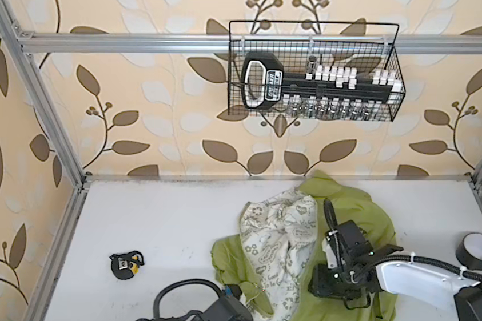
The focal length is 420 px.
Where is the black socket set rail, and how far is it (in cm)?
(316, 91), 86.0 cm
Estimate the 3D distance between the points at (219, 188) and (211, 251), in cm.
23.4
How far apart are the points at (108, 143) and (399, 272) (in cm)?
87.5
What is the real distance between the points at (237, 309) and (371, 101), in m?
0.539
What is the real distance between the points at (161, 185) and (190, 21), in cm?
47.4
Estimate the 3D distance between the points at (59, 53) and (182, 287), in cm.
63.8
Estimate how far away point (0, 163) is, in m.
0.916
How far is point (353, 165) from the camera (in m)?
1.227
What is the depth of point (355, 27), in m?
0.919
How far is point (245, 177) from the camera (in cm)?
125.9
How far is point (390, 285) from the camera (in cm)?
67.8
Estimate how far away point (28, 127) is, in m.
1.076
